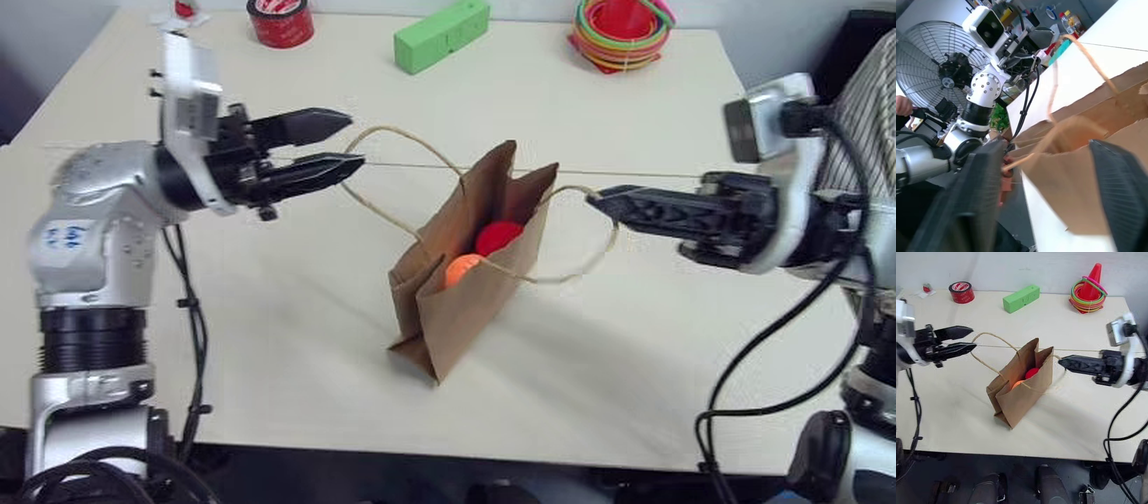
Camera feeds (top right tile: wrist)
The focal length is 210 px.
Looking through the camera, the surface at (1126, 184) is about 0.064 meters away.
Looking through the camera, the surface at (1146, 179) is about 0.065 meters away.
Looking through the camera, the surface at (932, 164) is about 0.374 meters away.
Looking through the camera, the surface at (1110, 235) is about 0.074 meters away.
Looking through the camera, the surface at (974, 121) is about 0.410 meters away.
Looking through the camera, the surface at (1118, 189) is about 0.068 meters away.
